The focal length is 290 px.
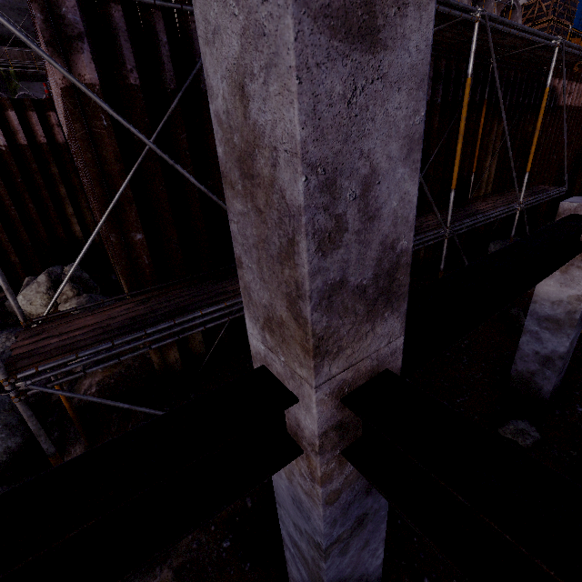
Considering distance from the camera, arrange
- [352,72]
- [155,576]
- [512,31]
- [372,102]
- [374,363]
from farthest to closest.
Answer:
1. [512,31]
2. [155,576]
3. [374,363]
4. [372,102]
5. [352,72]

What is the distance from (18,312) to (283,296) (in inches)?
181

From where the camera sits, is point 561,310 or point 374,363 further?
point 561,310

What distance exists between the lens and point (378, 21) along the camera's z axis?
864mm

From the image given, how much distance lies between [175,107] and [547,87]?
370 inches

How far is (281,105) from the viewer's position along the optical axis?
842mm

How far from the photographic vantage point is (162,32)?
4.04 meters

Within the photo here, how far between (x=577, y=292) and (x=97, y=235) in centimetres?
1349

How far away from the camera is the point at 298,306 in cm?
111

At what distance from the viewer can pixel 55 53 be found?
3703 millimetres

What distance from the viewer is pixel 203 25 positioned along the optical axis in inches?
41.9

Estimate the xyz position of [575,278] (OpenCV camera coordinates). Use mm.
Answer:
(4162, -180, 4262)

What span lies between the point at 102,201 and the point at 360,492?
16.4ft

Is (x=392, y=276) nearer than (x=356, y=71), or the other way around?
(x=356, y=71)

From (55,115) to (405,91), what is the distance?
12589 millimetres

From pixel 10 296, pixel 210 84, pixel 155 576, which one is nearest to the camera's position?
pixel 210 84

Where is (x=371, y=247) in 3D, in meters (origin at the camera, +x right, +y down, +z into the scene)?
(0.32, -0.17, 1.15)

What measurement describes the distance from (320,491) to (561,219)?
459 cm

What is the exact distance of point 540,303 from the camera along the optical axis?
15.4ft

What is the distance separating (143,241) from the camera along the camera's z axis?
4.69 metres

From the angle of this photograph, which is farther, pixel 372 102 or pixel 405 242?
pixel 405 242

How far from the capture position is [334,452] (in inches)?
57.3

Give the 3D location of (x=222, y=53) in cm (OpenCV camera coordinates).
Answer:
(-24, -83, 102)
